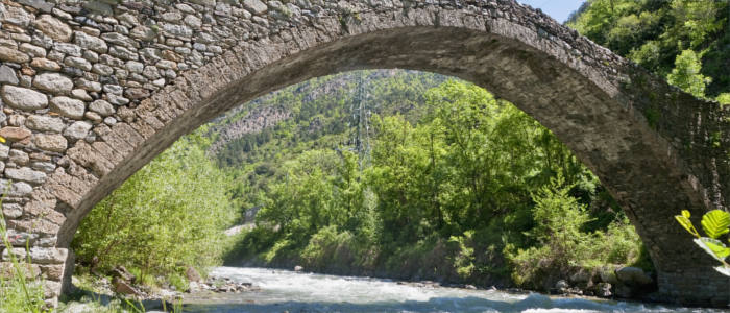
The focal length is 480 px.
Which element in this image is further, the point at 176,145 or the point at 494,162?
the point at 494,162

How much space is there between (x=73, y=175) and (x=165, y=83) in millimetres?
1322

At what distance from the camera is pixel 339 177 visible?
33125 mm

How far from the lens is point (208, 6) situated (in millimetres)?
5582

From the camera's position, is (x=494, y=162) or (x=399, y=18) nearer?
(x=399, y=18)

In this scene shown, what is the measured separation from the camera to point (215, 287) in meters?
14.0

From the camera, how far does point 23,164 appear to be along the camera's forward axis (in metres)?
4.67

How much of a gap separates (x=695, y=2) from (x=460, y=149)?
19.2 meters

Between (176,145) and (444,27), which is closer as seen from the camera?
(444,27)

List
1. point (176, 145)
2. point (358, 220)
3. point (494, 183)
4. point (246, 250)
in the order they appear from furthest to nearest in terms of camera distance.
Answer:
1. point (246, 250)
2. point (358, 220)
3. point (494, 183)
4. point (176, 145)

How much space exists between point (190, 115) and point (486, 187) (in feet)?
48.5

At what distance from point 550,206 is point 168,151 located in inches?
397

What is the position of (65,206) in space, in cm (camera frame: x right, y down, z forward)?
(-299, 49, 477)

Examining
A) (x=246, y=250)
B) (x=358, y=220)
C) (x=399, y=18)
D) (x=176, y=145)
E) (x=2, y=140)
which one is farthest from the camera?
(x=246, y=250)

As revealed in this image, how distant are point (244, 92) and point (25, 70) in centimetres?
261

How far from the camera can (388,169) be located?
24.1m

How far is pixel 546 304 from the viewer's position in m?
9.83

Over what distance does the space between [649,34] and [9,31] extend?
33.2 meters

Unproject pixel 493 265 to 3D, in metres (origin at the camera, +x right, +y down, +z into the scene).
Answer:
(4.04, 3.42, 15.05)

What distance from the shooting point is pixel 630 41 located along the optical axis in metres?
30.3

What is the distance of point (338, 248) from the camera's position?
26391mm

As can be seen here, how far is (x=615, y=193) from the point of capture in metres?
10.3

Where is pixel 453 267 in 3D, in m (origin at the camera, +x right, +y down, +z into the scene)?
(3.09, 3.89, 16.80)
